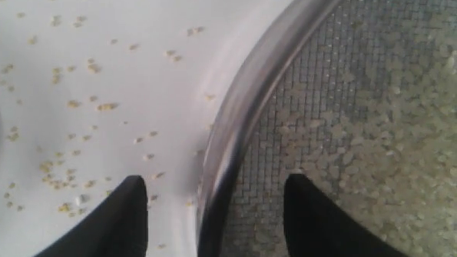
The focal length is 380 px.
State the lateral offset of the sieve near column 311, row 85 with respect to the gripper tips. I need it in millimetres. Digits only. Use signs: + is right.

34

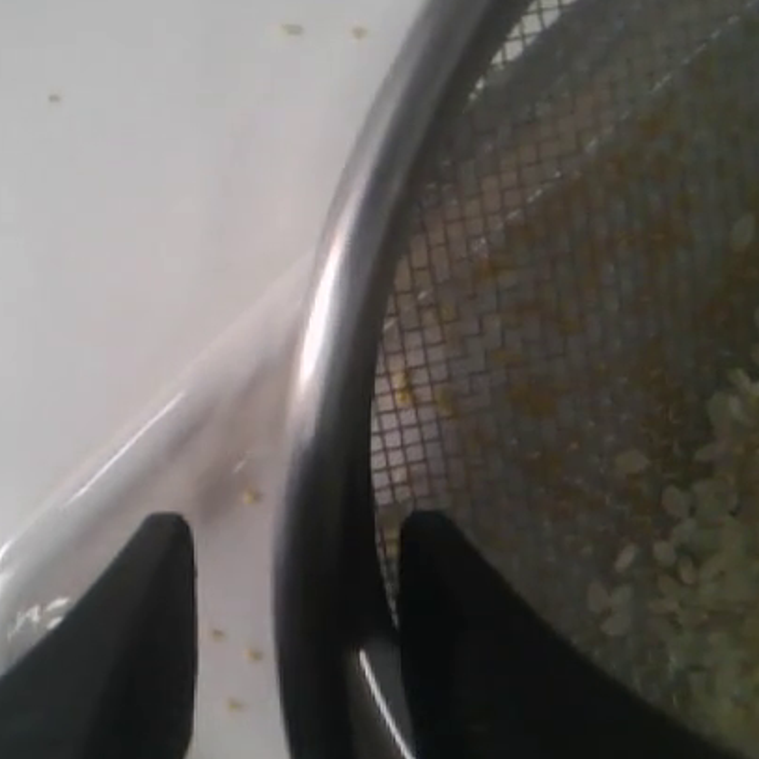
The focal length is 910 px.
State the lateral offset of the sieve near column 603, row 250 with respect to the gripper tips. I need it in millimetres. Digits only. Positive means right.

43

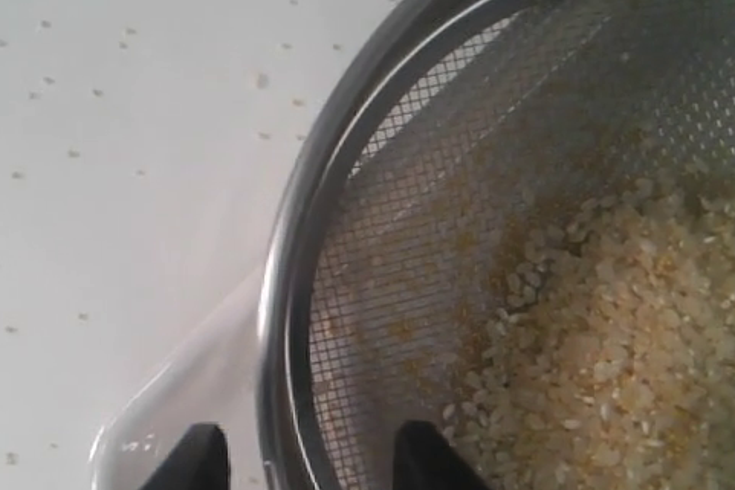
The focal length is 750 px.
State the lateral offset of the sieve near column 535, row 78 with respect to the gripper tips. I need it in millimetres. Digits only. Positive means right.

60

